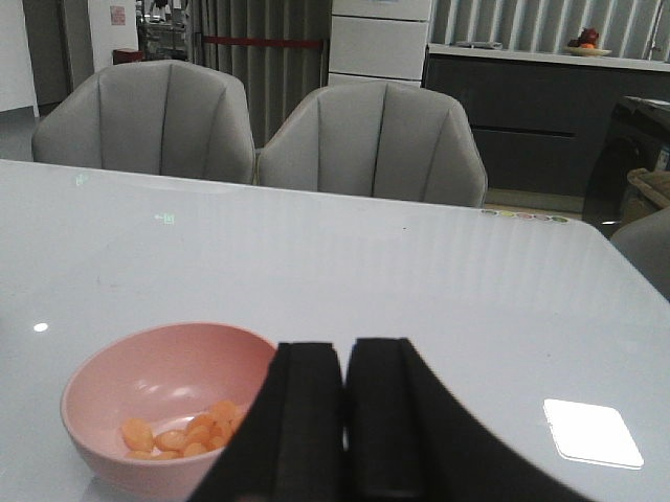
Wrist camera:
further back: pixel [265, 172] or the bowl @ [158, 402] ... pixel [265, 172]
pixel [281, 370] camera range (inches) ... 3.9
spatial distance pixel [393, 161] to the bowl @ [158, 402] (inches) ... 35.0
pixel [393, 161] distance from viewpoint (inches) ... 46.0
